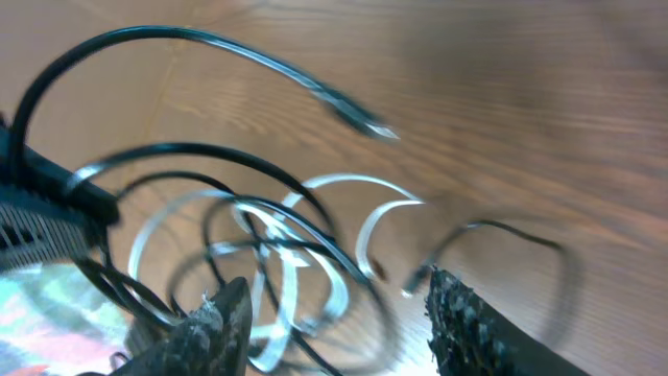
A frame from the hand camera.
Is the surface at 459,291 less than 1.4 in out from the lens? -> No.
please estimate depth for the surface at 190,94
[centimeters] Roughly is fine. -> 76 cm.
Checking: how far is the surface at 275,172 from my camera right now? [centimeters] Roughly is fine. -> 50 cm.
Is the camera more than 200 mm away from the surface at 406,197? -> Yes.
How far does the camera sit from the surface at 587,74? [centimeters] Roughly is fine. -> 27 cm.
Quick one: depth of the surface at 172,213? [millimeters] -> 670 mm.
